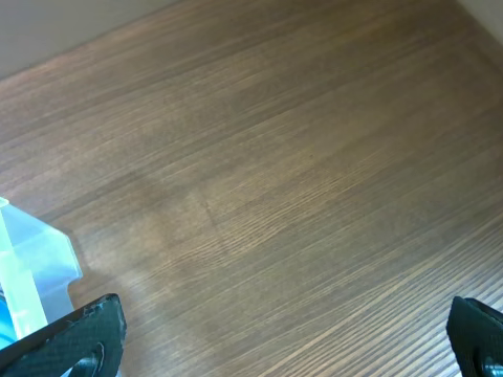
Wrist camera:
sideways offset of the container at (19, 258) from fingertips ... 22.3 cm to the left.
TCP to the container along tool axis ... 15.0 cm.
